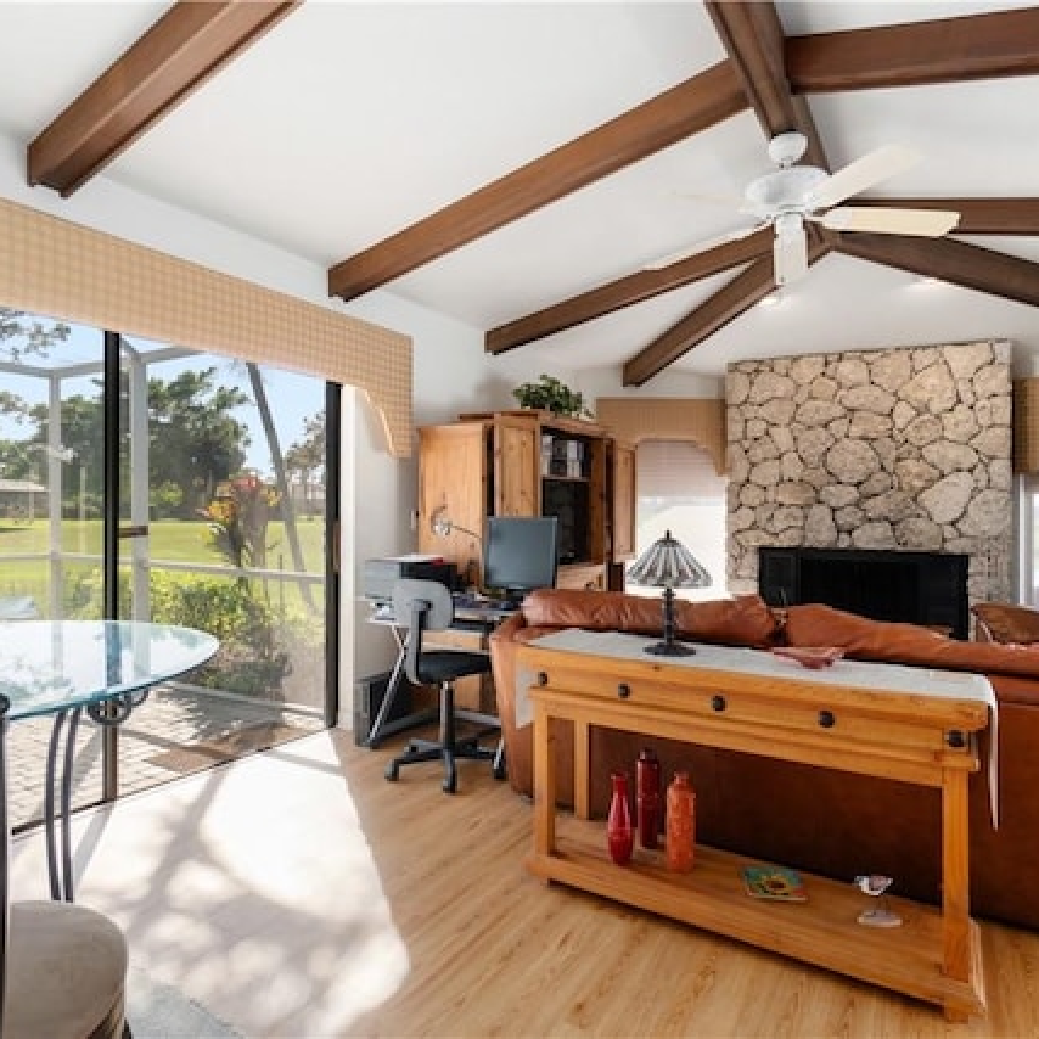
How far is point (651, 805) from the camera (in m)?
2.305
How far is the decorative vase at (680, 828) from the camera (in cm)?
215.2
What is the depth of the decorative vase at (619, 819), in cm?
220.9
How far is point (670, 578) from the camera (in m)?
2.170
